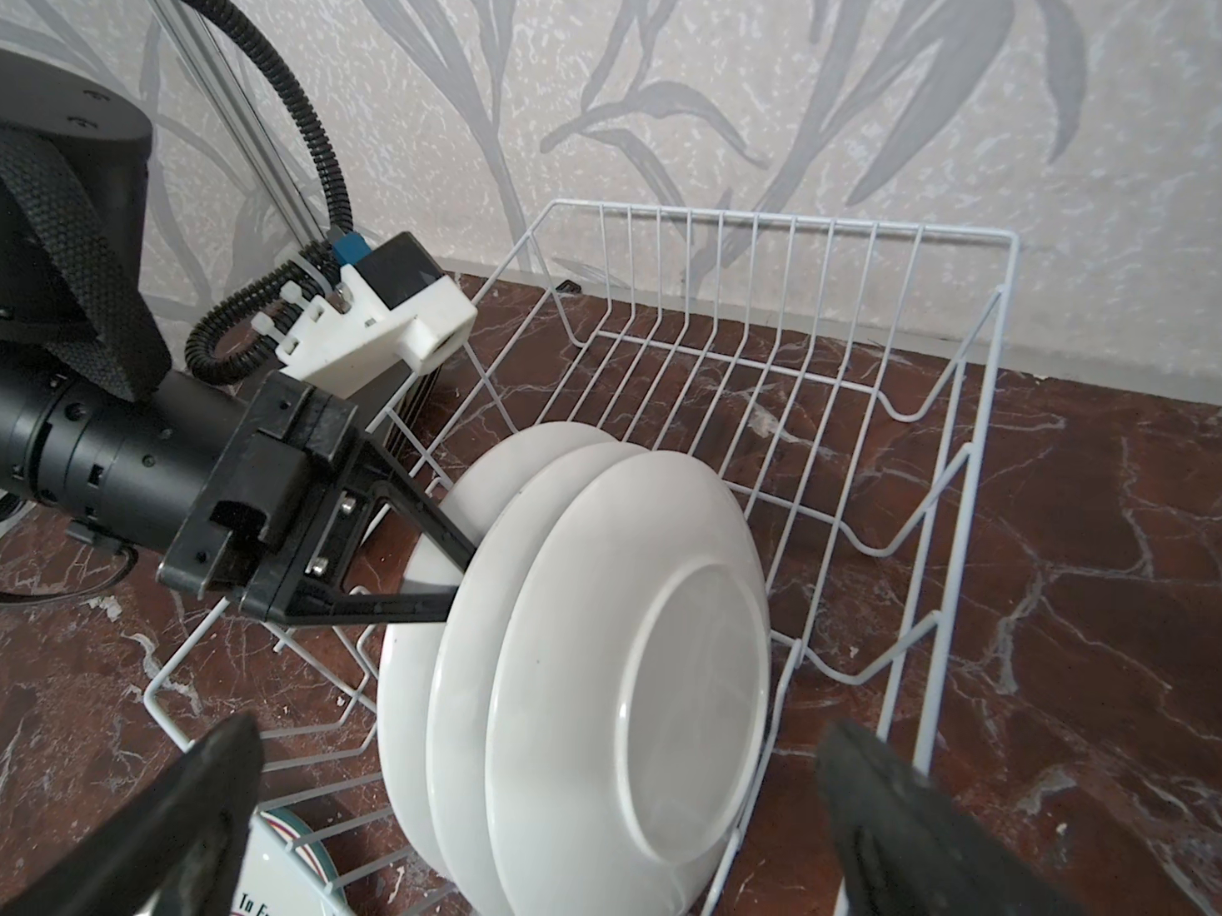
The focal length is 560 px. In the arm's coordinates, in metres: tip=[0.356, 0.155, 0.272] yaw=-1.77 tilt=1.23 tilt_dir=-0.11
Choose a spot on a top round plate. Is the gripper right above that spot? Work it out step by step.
Top round plate: at (481, 494)
Spot straight below the gripper: (638, 875)
Offset right in the picture ~ -0.041 m
Offset up in the picture ~ 0.115 m
Picture right, in the arm's axes = (cos(yaw), sin(yaw)) = (cos(-1.77), sin(-1.77)) = (-0.198, -0.980)
Picture up, in the arm's axes = (-sin(yaw), cos(yaw)) = (0.980, -0.198)
Move = offset right * picture right + offset up * picture up = -0.041 * (-0.198, -0.980) + 0.115 * (0.980, -0.198) = (0.121, 0.017) m
Target = tip + move = (0.356, 0.155) + (0.121, 0.017) = (0.477, 0.172) m
Length of the move = sqrt(0.121**2 + 0.017**2) = 0.122 m
Lined up (within 0.02 m)? 0.122 >= 0.02, so no
